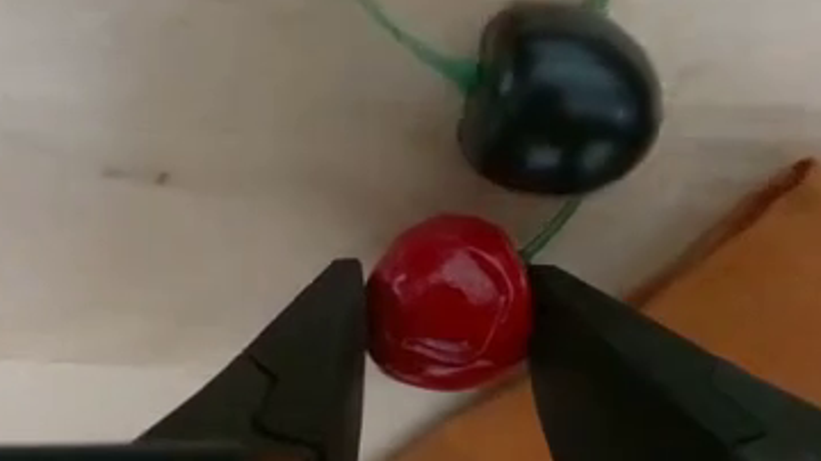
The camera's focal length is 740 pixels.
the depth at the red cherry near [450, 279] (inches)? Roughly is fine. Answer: 4
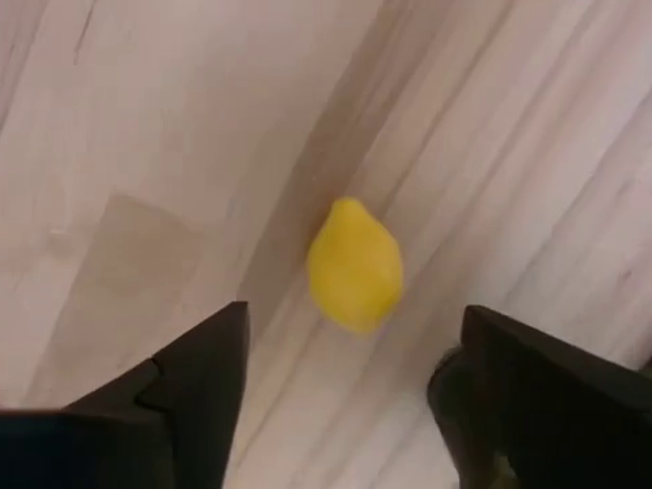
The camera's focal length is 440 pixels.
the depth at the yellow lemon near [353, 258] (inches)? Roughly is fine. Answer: 8
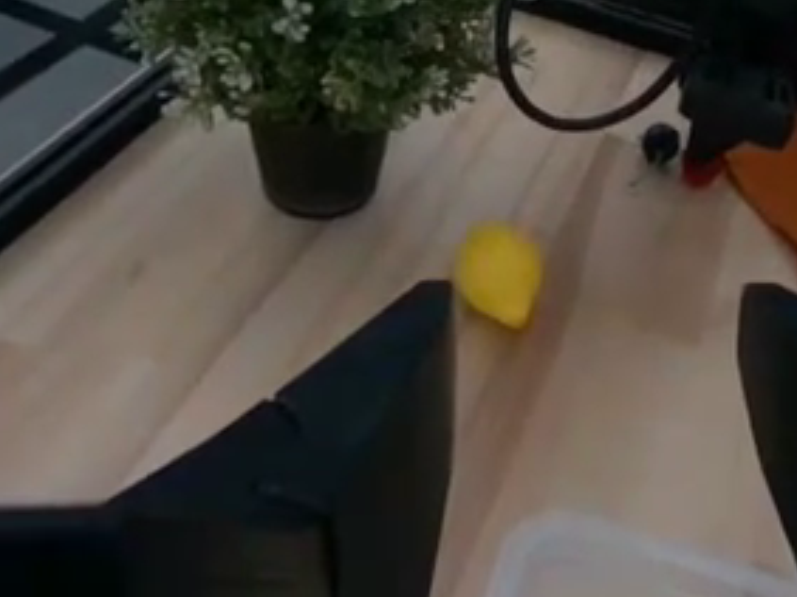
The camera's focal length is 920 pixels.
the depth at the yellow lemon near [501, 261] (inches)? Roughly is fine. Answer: 18
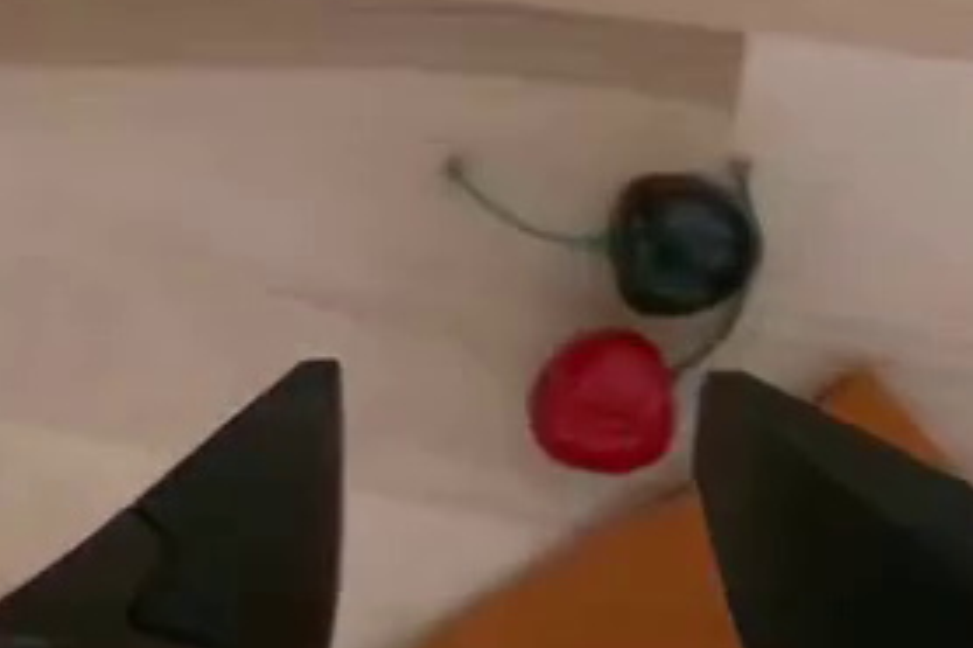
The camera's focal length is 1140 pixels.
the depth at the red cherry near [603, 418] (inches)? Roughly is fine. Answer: 7
